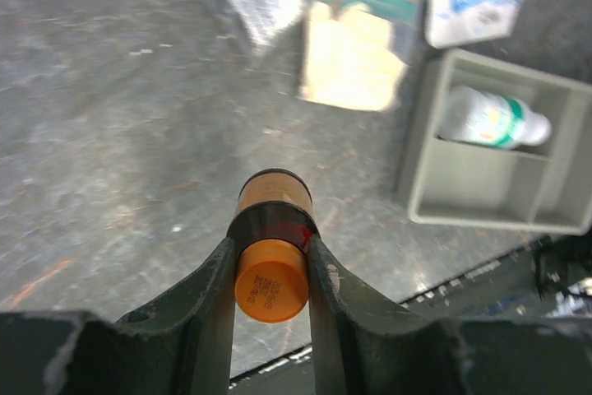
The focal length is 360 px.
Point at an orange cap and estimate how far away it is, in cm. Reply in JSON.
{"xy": [262, 285], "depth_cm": 9.1}
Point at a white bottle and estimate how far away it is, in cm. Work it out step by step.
Pixel: (487, 119)
Opposite edges: (491, 146), (501, 96)
Size in the image = √((501 − 491)² + (146 − 96)²) = 51 px
True size ≈ 4.2 cm
Distance = focal length × true size / size in the image = 360 × 4.2 / 51 = 29.6 cm
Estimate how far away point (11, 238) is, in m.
0.25
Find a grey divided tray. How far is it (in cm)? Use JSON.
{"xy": [529, 188], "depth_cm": 35.4}
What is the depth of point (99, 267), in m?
0.27
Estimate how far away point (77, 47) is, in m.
0.23
